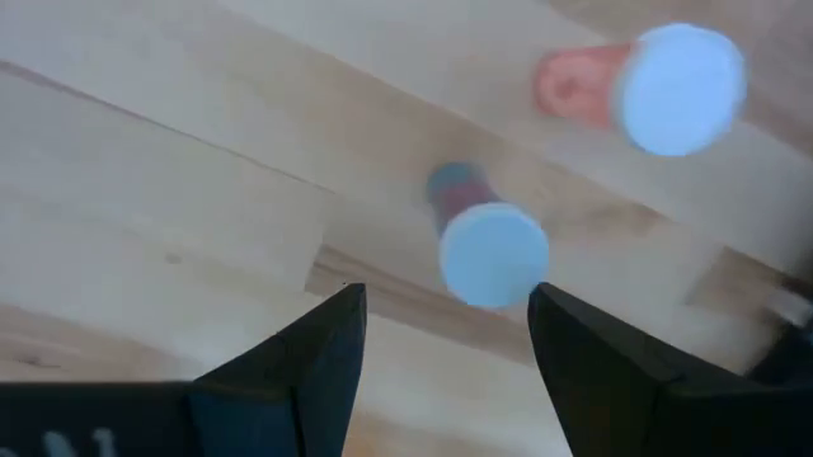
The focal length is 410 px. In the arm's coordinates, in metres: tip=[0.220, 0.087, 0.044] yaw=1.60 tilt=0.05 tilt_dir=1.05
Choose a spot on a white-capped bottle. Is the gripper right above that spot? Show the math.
White-capped bottle: at (489, 248)
Where the gripper would land: (452, 298)
Offset right in the picture: about 0.007 m
Offset up in the picture: about 0.017 m
Picture right, in the arm's axes = (cos(yaw), sin(yaw)) = (cos(1.60), sin(1.60)) = (-0.029, 1.000)
Picture up, in the arm's axes = (-sin(yaw), cos(yaw)) = (-1.000, -0.029)
Move = offset right * picture right + offset up * picture up = 0.007 * (-0.029, 1.000) + 0.017 * (-1.000, -0.029) = (-0.017, 0.007) m
Goal = tip + move = (0.220, 0.087) + (-0.017, 0.007) = (0.203, 0.094) m
Distance to move = sqrt((-0.017)^2 + 0.007^2) = 0.018 m
Lined up (within 0.02 m)? 0.018 < 0.02, so yes
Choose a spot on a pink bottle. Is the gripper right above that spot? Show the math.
Pink bottle: at (648, 83)
Where the gripper would land: (452, 298)
Offset right in the picture: about 0.041 m
Offset up in the picture: about 0.054 m
Picture right, in the arm's axes = (cos(yaw), sin(yaw)) = (cos(1.60), sin(1.60)) = (-0.029, 1.000)
Picture up, in the arm's axes = (-sin(yaw), cos(yaw)) = (-1.000, -0.029)
Move = offset right * picture right + offset up * picture up = 0.041 * (-0.029, 1.000) + 0.054 * (-1.000, -0.029) = (-0.055, 0.039) m
Goal = tip + move = (0.220, 0.087) + (-0.055, 0.039) = (0.165, 0.126) m
Distance to move = sqrt((-0.055)^2 + 0.039^2) = 0.067 m
Lined up (within 0.02 m)? 0.067 >= 0.02, so no
